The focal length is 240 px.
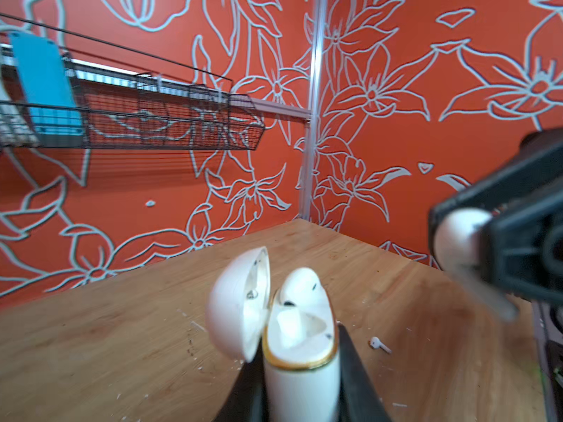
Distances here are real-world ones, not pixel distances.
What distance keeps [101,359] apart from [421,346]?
1.621 feet

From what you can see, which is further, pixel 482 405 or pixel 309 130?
pixel 309 130

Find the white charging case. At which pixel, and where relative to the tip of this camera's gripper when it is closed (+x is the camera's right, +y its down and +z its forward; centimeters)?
(300, 368), offset (-0.2, -1.0, -3.4)

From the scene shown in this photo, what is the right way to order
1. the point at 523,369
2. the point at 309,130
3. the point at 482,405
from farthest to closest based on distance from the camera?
the point at 309,130 → the point at 523,369 → the point at 482,405

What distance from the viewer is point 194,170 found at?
2.186 feet

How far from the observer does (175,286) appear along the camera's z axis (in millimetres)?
529

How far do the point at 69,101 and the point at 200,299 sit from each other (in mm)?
370

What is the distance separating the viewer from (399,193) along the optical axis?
2.454 ft

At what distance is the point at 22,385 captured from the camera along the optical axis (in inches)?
13.09

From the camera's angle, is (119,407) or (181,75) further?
(181,75)

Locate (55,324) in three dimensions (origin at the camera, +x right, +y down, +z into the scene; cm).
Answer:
(-36.8, 17.3, 42.5)

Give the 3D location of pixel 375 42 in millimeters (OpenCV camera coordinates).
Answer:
(304, -509, 724)

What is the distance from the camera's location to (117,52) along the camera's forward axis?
48.8 centimetres

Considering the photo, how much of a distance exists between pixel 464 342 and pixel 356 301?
0.632 ft

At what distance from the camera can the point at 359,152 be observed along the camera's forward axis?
823mm

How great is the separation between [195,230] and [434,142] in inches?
29.04

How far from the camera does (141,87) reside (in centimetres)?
51.1

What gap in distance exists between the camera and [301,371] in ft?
0.201

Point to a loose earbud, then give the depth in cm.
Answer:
[377,343], 38.7 cm
